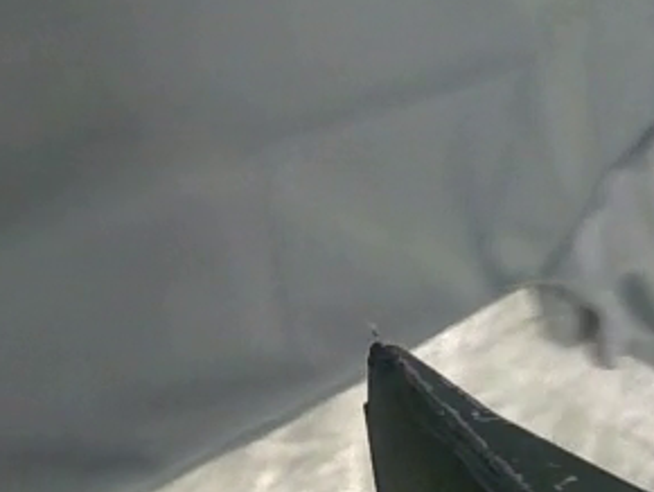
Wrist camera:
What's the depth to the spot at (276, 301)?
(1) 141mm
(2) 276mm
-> 2
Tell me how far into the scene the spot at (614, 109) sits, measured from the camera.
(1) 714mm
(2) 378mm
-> 2
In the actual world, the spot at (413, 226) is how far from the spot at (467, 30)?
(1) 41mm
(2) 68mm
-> 2
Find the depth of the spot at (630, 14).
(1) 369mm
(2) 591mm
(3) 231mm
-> 1
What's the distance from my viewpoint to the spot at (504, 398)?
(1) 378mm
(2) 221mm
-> 1
